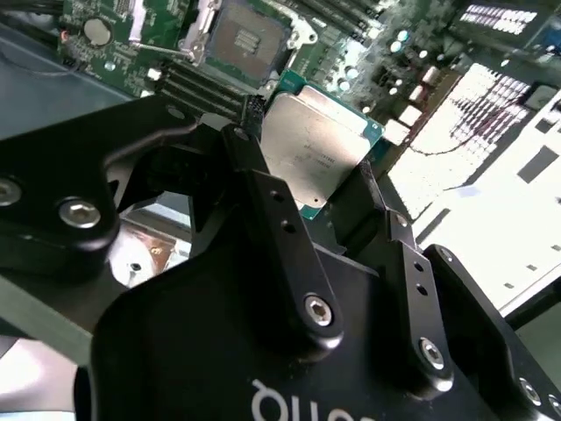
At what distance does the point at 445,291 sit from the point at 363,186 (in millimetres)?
51

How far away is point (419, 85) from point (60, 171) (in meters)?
0.30

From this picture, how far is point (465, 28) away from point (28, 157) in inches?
11.87

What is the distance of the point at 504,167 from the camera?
19.4 centimetres

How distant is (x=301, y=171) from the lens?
0.15 meters

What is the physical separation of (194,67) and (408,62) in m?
0.19

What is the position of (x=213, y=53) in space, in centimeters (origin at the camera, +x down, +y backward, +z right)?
(-13.3, -29.6, -5.6)

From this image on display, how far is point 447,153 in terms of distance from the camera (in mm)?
249

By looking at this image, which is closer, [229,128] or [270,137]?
[229,128]

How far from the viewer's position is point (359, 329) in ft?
0.26

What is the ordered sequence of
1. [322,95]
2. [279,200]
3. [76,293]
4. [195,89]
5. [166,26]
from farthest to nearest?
1. [195,89]
2. [166,26]
3. [322,95]
4. [279,200]
5. [76,293]

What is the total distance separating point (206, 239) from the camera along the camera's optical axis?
103 millimetres

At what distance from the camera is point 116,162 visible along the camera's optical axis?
8.2 cm

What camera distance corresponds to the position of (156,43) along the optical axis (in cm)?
29.4

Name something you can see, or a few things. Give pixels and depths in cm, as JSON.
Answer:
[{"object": "cpu", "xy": [317, 139], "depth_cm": 14.2}]

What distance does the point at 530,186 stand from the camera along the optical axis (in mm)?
393

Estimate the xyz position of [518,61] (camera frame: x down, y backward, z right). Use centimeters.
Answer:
(-9.5, -22.1, 15.5)

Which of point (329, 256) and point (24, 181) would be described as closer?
point (24, 181)
